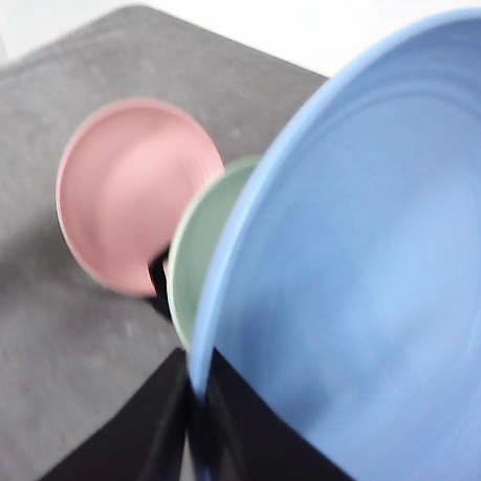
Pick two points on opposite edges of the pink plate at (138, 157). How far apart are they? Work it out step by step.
True span: about 18.4 cm
Edges: (83, 266), (174, 107)
Span in pixels = sqrt((174 - 83)^2 + (266 - 107)^2) = 183 px
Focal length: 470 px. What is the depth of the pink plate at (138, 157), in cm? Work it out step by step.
Depth = focal length * true span / span in pixels = 470 * 18.4 / 183 = 47.3 cm
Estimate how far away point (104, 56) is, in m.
0.851
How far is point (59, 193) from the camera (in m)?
0.450
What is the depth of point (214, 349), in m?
0.115
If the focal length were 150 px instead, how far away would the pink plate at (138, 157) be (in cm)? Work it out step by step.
Depth = focal length * true span / span in pixels = 150 * 18.4 / 183 = 15.1 cm
